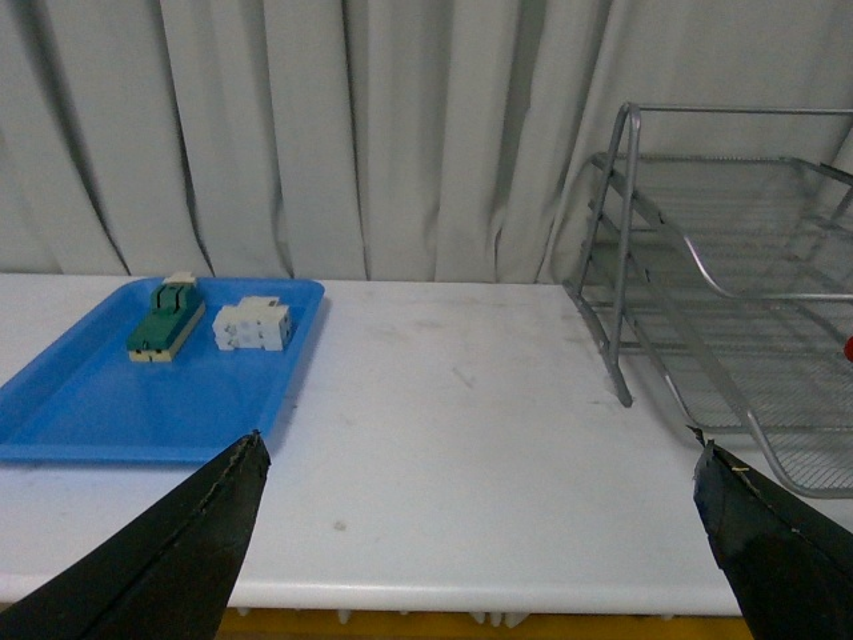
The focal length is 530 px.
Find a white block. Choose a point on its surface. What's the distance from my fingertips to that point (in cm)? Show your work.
Where the fingertips would meet: at (472, 439), depth: about 10.2 cm
White block: at (252, 326), depth: about 58.1 cm
Forward = object depth - fingertip depth = 58.1 - 10.2 = 47.9 cm
Right of the fingertips: about -19.8 cm
Down from the fingertips: about -2.3 cm
Straight-line distance = sqrt(forward^2 + right^2 + down^2) = sqrt(47.9^2 + (-19.8)^2 + (-2.3)^2) = 51.9 cm
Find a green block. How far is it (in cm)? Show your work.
Position in the image: (164, 316)
Edge pixels: (149, 311), (189, 335)
Size in the image = sqrt((189 - 149)^2 + (335 - 311)^2) = 47 px
True size: about 5.1 cm
Depth = focal length * true size / size in the image = 530 * 5.1 / 47 = 57.5 cm
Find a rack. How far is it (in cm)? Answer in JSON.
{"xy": [617, 268], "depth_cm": 53.8}
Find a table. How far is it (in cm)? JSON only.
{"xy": [440, 402], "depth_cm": 53.1}
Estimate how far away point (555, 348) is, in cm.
61.9
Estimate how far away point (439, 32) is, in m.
0.575
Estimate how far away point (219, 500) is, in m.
0.081
